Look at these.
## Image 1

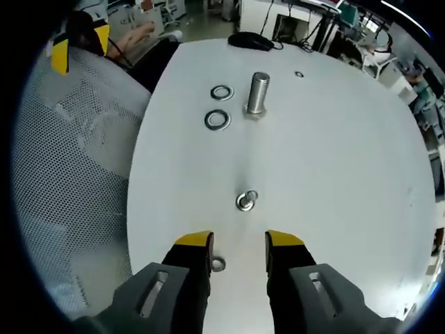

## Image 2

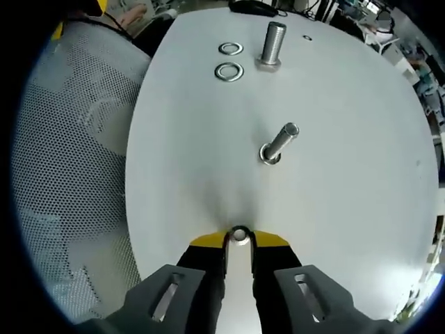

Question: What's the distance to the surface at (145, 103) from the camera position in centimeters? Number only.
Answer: 14.8

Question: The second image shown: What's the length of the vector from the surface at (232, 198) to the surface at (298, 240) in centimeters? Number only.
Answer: 7.8

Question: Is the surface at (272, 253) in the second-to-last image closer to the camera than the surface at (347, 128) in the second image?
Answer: yep

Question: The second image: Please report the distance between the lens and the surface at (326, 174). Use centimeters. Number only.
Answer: 13.2

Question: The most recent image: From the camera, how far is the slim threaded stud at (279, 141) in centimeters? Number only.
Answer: 8.9

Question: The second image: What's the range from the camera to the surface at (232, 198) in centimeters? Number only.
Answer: 12.8

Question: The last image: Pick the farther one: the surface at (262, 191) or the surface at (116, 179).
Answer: surface at (116, 179)

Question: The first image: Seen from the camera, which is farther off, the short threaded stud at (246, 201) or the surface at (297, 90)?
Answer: surface at (297, 90)

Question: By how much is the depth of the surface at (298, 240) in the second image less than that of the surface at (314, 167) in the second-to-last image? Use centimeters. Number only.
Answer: 5.3

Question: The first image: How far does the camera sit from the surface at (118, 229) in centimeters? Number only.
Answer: 16.0

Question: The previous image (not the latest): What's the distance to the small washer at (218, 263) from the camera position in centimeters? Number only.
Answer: 13.7

